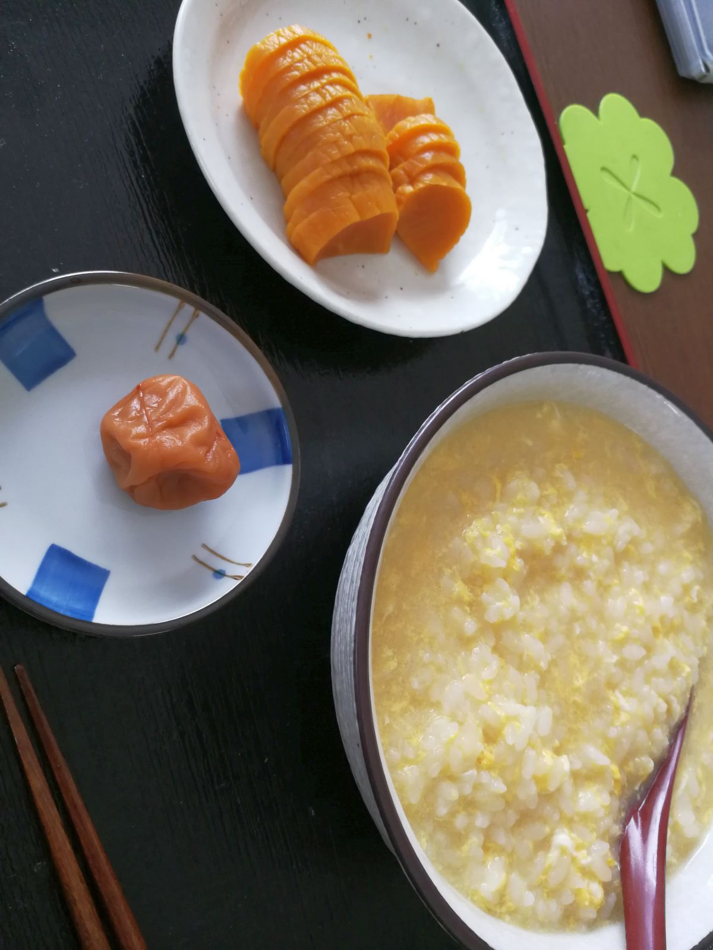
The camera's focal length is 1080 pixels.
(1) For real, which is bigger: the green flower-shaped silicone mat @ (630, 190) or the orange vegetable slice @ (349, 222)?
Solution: green flower-shaped silicone mat
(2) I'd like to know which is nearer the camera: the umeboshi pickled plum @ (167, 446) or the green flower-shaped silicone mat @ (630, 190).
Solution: umeboshi pickled plum
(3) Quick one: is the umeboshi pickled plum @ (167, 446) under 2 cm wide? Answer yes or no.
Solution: no
